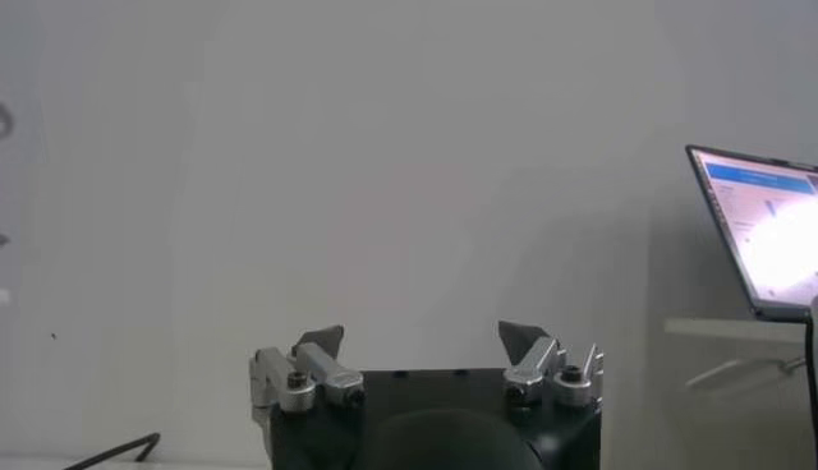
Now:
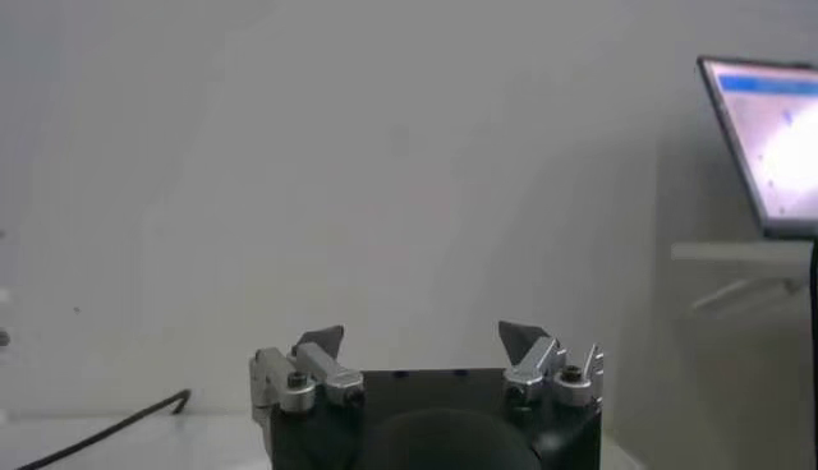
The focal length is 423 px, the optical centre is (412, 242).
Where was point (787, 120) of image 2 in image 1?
[771, 210]
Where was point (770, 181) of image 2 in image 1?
[758, 265]
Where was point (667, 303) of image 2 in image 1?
[660, 381]
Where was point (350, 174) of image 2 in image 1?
[354, 225]
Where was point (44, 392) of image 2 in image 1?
out of view
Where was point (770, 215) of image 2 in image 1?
[760, 296]
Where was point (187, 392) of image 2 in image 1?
[155, 436]
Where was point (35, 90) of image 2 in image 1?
[61, 118]
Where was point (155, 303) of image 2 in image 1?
[139, 337]
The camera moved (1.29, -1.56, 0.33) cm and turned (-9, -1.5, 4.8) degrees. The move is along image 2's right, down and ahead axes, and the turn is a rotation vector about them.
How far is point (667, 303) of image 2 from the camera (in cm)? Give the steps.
Same point in image 1: (660, 381)
Lens distortion: small
Without the rotation = (660, 381) rotated by (9, 1.5, -4.8) degrees = (674, 291)
Parallax in y = 291 - 303 = -12 px
Pixels from centre = 291 - 242 = 49 px
Depth = (focal length * move down - pixels from centre * move ahead) / parallax = (423 * (-1.56) - 49 * 0.33) / (-12) = (-659.88 - 16.17) / (-12) = -676.05 / (-12) = 56.3 cm
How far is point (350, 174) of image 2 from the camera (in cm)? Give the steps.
Same point in image 1: (354, 225)
Lens distortion: small
Without the rotation = (354, 225) rotated by (9, 1.5, -4.8) degrees = (360, 162)
Parallax in y = 162 - 174 = -12 px
Pixels from centre = 162 - 242 = -80 px
Depth = (focal length * move down - pixels from centre * move ahead) / parallax = (423 * (-1.56) - (-80) * 0.33) / (-12) = (-659.88 - (-26.4)) / (-12) = -633.48 / (-12) = 52.8 cm
